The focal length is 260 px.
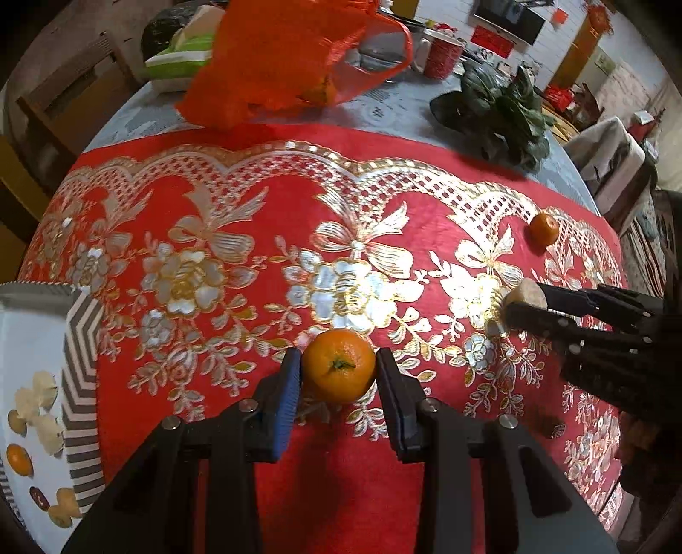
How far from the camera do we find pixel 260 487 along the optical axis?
0.366ft

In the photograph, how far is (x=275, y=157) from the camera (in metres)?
0.20

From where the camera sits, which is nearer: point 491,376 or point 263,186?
point 491,376

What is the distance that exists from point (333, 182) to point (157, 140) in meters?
0.21

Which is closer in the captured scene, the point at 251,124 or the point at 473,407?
the point at 473,407

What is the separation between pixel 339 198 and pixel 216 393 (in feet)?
0.51

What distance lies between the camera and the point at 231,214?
6.82 inches

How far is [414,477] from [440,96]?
387 millimetres

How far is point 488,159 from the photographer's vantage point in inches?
9.14

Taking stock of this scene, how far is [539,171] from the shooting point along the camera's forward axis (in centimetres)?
26.6

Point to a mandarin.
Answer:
[19,459]

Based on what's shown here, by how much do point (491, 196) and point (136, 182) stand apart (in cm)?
34.3

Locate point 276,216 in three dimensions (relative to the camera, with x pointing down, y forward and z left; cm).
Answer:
(-4.9, 17.6, 4.4)

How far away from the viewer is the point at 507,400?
0.14m

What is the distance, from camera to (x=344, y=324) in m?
0.15

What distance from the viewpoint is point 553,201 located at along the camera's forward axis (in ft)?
0.79

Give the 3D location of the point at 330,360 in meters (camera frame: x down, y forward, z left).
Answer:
(0.030, 0.105, 0.004)

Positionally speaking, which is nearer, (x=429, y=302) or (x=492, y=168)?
(x=429, y=302)
